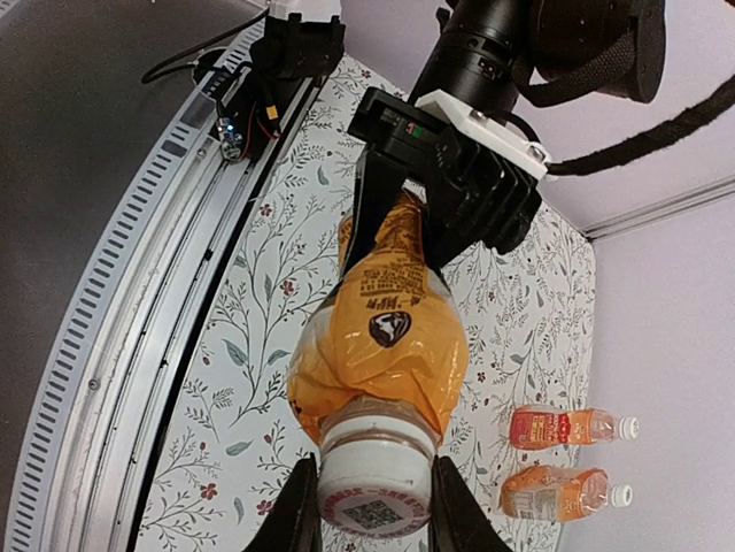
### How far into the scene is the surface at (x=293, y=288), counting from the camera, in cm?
about 43.2 cm

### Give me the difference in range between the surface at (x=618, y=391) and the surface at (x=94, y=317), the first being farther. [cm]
about 33.4 cm

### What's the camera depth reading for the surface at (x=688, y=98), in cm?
about 45.9 cm

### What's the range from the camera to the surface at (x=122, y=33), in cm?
about 37.3 cm

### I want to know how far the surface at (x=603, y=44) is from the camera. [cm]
about 13.1 cm

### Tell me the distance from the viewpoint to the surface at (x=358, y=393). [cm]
about 10.0 cm

